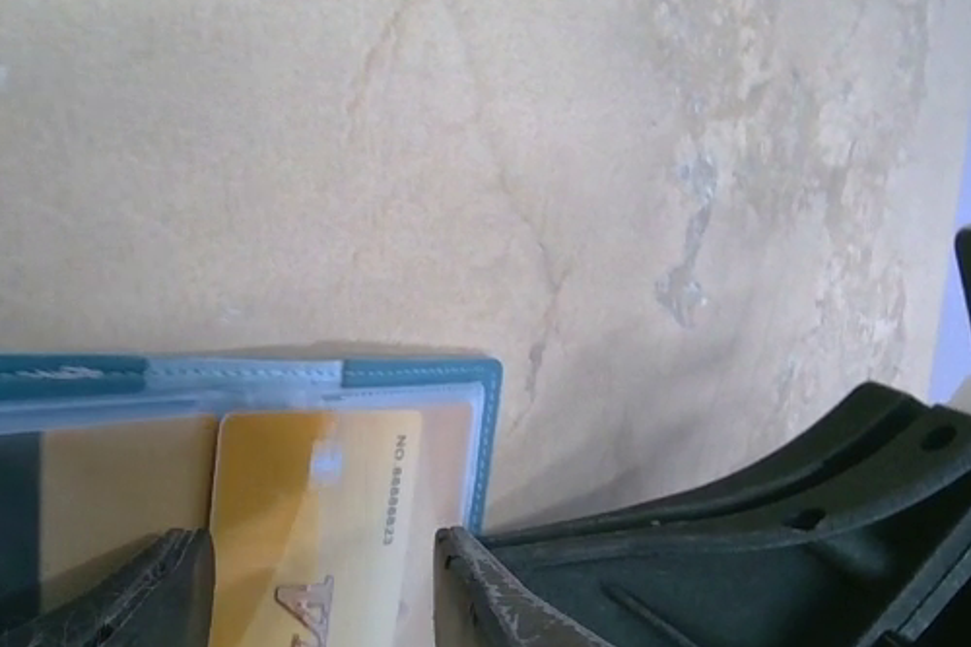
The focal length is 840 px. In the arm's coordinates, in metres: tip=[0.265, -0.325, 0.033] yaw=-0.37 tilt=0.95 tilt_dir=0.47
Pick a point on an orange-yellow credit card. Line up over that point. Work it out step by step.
Orange-yellow credit card: at (317, 467)
Going straight down, the gripper lands at: (245, 518)
Error right in the image ≈ 0.018 m
Error up in the image ≈ 0.007 m
Image right, in the arm's axes = (cos(yaw), sin(yaw)) = (cos(-0.37), sin(-0.37)) = (0.932, -0.362)
Image up, in the arm's axes = (-sin(yaw), cos(yaw)) = (0.362, 0.932)
Move = error right · image right + error up · image up = 0.018 · (0.932, -0.362) + 0.007 · (0.362, 0.932) = (0.019, 0.000) m
Goal = tip + move = (0.265, -0.325) + (0.019, 0.000) = (0.284, -0.325) m
Distance to move = √(0.019² + 0.000²) = 0.019 m
Lined up before the move (within 0.02 m)? 0.019 < 0.02, so yes
